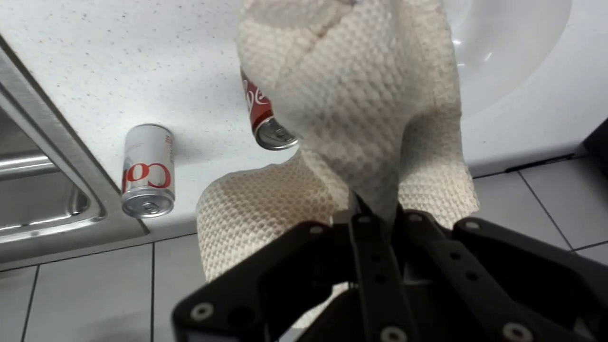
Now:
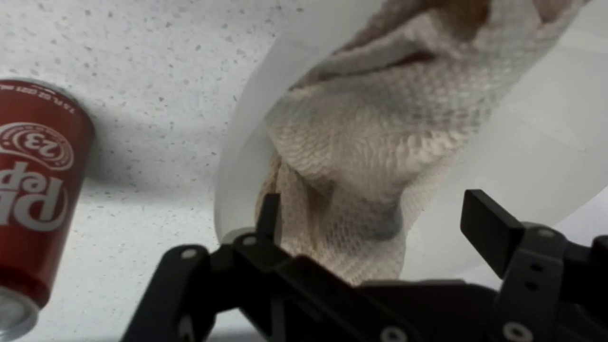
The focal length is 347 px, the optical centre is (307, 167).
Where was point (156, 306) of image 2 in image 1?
on the gripper
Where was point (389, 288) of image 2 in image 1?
on the gripper
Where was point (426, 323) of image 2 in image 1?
on the gripper
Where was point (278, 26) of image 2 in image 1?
out of view
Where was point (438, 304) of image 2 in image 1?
on the gripper
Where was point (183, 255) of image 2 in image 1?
on the gripper
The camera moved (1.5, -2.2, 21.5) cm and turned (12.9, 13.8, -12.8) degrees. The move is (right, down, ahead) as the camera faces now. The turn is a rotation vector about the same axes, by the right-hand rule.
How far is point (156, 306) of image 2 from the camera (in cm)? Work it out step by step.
In image 1: it moves with the camera, so can't triangulate
Estimated depth ≈ 8.5 cm
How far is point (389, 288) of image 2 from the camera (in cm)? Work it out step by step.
In image 1: it moves with the camera, so can't triangulate
Estimated depth ≈ 9.2 cm
